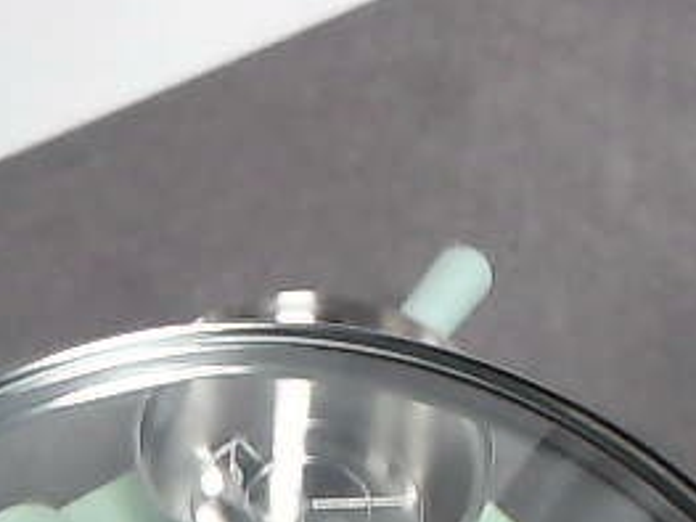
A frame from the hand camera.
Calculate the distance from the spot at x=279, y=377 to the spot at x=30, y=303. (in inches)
roughly 22.9in
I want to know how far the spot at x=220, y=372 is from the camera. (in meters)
roughly 0.185m
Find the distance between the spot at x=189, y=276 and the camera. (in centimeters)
roughly 76.8cm
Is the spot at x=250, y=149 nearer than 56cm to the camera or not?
no
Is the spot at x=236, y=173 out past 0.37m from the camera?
yes
